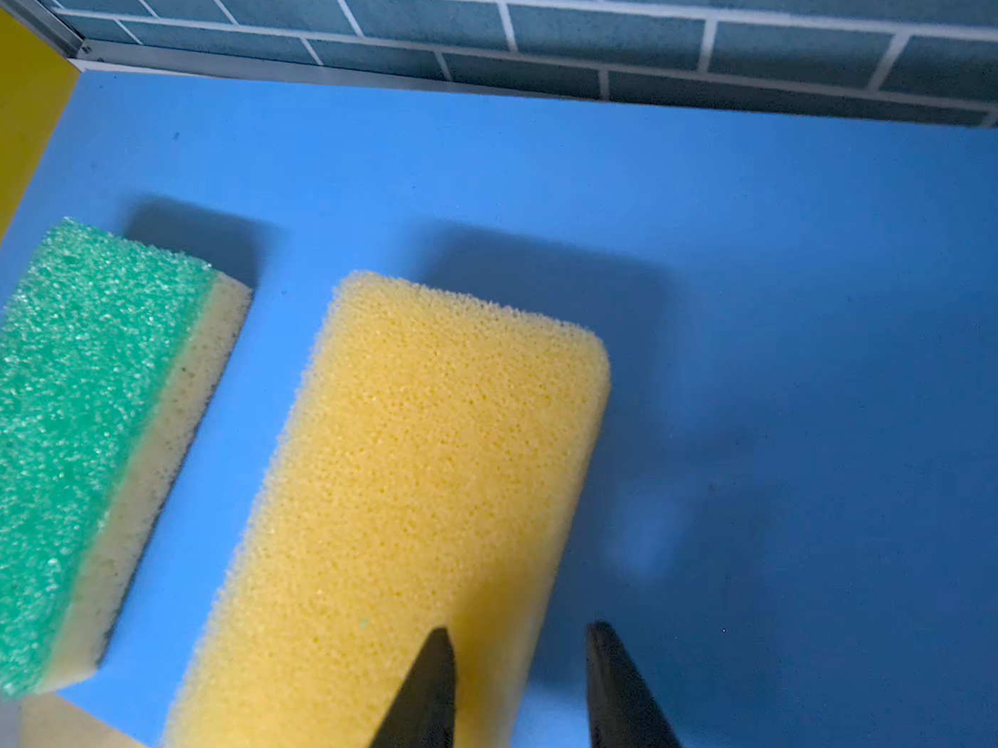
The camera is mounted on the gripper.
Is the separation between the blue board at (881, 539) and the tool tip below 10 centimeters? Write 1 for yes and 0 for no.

1

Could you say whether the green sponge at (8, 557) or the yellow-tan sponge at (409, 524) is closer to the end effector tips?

the yellow-tan sponge

